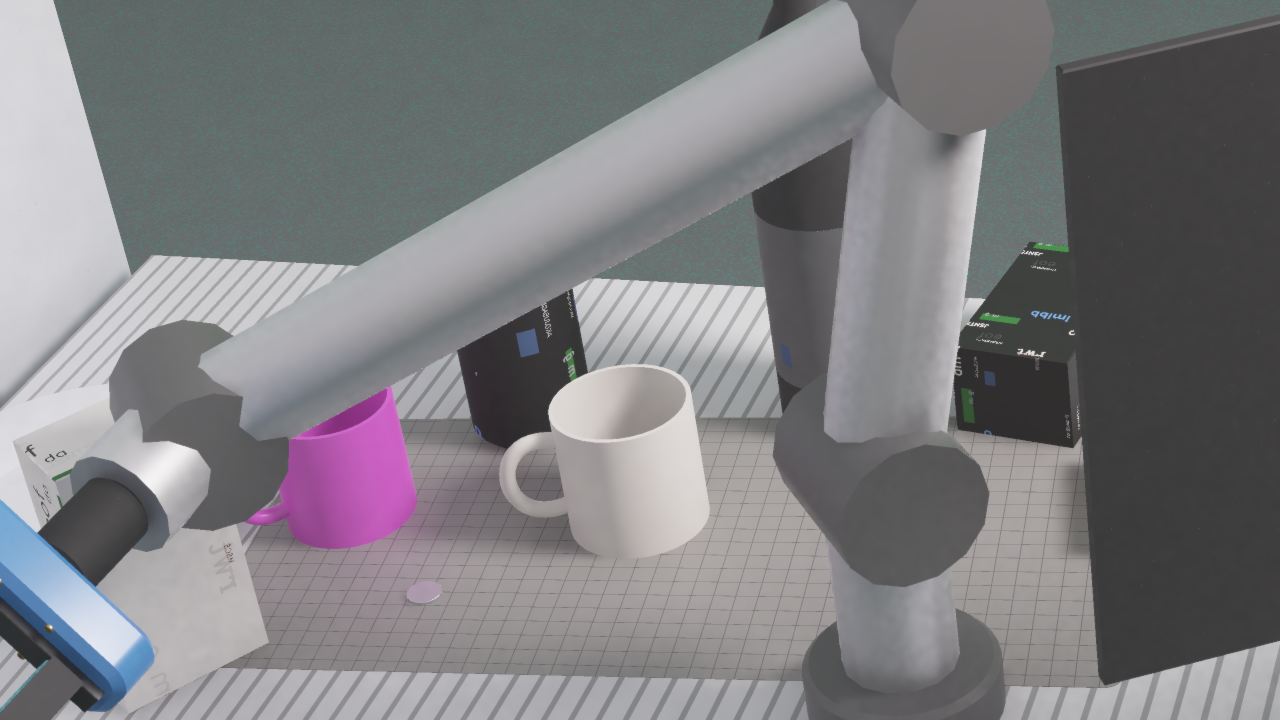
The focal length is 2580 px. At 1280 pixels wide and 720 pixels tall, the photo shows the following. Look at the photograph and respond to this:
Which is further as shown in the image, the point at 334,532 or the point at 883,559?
the point at 334,532

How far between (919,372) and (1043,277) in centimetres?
40.5

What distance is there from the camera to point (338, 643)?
5.004ft

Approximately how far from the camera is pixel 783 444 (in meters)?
1.33

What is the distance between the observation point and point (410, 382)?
1774 mm

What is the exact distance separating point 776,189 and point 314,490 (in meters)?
0.34

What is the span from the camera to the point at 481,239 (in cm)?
127.7

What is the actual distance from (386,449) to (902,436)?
16.94 inches

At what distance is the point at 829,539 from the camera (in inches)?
51.31

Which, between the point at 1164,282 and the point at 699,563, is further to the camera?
the point at 699,563

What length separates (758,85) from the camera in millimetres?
1215

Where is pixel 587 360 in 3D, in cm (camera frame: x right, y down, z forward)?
(-3.6, 0.0, 176.4)

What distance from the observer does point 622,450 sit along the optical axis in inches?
59.64

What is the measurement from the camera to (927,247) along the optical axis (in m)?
1.23

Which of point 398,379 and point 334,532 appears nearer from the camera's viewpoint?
point 398,379

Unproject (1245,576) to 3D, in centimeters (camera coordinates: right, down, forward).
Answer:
(28.9, 10.3, 123.2)

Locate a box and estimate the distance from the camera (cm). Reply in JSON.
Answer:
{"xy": [1022, 355], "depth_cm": 156.8}

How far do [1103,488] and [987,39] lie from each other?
8.38 inches
